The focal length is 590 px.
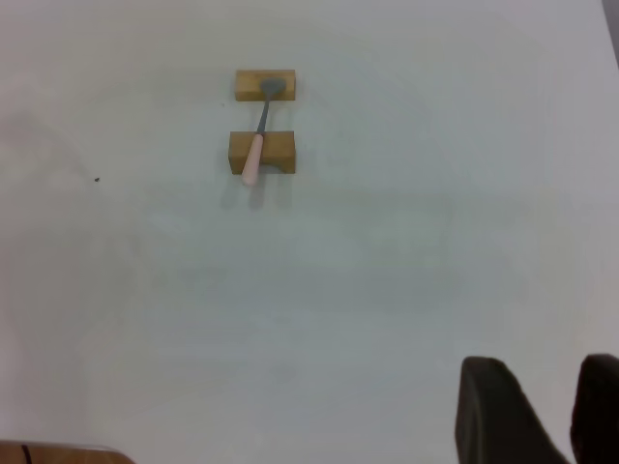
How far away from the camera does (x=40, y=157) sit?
1.868 feet

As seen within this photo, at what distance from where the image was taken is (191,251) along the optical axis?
0.522 meters

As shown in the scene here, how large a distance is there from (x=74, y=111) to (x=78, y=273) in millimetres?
180

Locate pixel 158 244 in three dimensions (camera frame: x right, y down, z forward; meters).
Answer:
(-0.130, 0.006, 0.526)

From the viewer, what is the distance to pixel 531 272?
0.511m

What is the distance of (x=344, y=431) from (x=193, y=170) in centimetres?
27.6

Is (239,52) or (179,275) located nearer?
(179,275)

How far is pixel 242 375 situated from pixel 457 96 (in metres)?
0.352

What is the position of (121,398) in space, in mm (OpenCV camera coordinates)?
(-143, 127, 464)

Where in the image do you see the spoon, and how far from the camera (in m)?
[253, 155], 0.536 m

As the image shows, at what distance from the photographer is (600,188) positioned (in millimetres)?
550

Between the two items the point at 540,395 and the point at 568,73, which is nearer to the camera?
the point at 540,395

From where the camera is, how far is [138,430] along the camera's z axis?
1.484 ft

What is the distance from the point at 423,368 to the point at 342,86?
30.0 cm

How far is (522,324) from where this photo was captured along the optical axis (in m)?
0.489

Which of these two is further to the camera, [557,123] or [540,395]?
[557,123]

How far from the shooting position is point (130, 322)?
1.616ft

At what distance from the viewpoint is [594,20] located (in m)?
0.650
